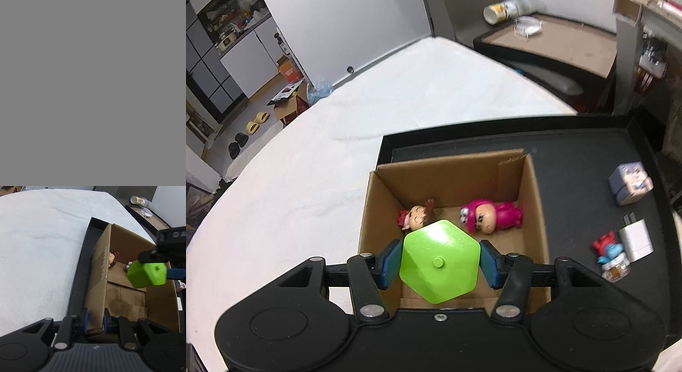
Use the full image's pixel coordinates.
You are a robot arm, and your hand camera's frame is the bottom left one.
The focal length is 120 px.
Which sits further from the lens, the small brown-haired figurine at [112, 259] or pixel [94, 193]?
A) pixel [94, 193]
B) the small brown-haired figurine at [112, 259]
A)
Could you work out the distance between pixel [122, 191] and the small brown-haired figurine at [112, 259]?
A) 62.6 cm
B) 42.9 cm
A)
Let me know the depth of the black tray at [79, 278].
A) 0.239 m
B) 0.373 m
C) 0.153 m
A)
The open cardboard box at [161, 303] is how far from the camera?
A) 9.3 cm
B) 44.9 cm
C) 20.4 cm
C)
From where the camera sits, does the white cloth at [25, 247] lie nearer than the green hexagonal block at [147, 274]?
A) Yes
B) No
B)
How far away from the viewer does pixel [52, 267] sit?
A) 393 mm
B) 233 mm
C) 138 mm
B)
